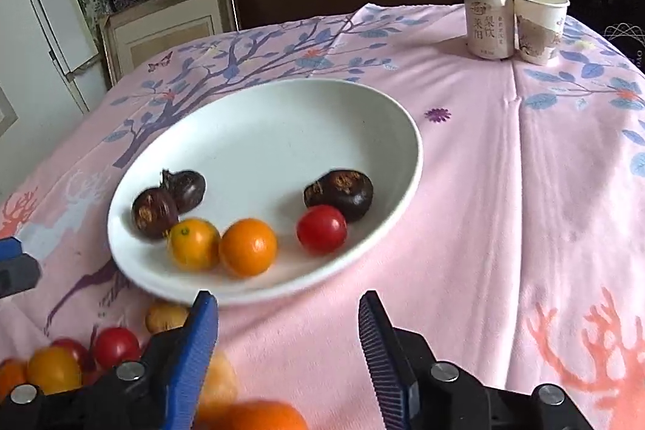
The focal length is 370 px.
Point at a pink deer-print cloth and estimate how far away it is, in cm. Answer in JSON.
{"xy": [591, 248], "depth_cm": 18.3}
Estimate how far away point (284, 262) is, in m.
0.246
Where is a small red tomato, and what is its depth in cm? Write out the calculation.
Pixel: (321, 228)
Edge pixels: (299, 242), (345, 219)
Apparent size = √((345 - 299)² + (242 - 219)²) = 51 px
Physical size ≈ 3.2 cm
Distance from the camera = focal length · physical size / apparent size = 370 · 3.2 / 51 = 23.2 cm
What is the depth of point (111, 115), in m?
0.548
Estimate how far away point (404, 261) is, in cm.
22.9
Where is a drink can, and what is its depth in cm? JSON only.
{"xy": [489, 22], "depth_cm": 36.1}
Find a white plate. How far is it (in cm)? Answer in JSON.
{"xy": [275, 133], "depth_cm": 36.1}
